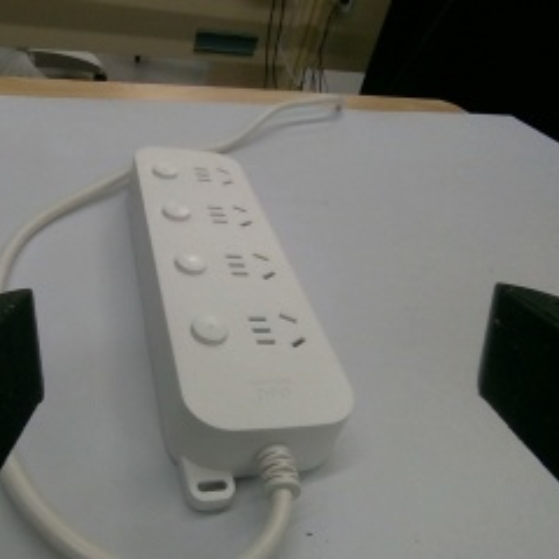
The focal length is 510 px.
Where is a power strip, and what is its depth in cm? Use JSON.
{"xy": [252, 390], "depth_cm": 18.3}
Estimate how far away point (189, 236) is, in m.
0.249
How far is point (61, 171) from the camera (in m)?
0.329
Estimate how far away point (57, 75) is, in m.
1.983
